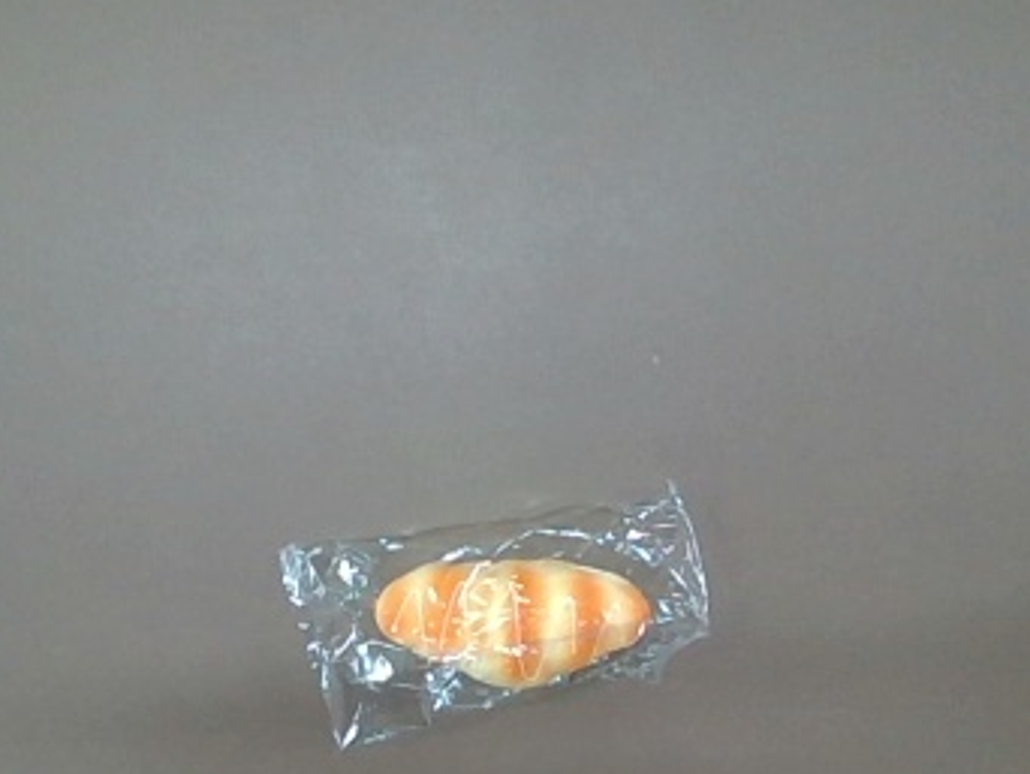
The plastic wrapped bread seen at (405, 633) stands 1.1 inches high.
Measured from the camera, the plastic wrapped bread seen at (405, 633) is 22.6 inches away.
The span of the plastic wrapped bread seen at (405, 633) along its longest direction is 7.9 inches.
